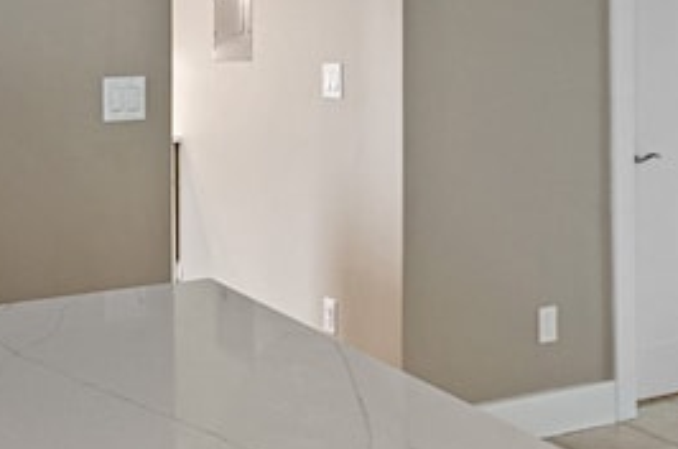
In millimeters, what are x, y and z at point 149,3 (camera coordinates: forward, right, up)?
(3091, -539, 628)

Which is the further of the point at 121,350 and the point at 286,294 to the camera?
the point at 286,294

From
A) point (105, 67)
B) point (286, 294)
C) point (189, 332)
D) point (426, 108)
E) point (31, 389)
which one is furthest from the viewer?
point (286, 294)

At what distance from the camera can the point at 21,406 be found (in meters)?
1.22

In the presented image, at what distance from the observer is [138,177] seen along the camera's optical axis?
314cm

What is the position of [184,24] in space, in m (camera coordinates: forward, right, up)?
(5.27, -0.74, 0.97)

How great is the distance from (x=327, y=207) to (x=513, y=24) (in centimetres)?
93

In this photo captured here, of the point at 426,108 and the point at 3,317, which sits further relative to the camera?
the point at 426,108

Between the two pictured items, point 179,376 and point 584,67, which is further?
point 584,67

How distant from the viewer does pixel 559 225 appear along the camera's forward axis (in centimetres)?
391

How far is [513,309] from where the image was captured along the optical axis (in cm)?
386

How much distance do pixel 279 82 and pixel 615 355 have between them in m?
1.57

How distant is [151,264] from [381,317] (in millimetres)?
895

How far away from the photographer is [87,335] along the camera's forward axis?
4.99 ft

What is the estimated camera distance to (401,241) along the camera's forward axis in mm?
3615

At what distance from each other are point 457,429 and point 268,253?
3.40m

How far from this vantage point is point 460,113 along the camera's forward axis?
3.66 meters

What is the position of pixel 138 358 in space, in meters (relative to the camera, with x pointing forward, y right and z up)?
(1.42, -0.26, -0.17)

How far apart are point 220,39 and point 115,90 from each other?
185 centimetres

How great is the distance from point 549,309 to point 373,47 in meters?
1.07

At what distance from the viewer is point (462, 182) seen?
3.70 m

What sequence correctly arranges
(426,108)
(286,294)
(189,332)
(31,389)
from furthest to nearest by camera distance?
(286,294) → (426,108) → (189,332) → (31,389)

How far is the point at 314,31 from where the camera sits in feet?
13.3
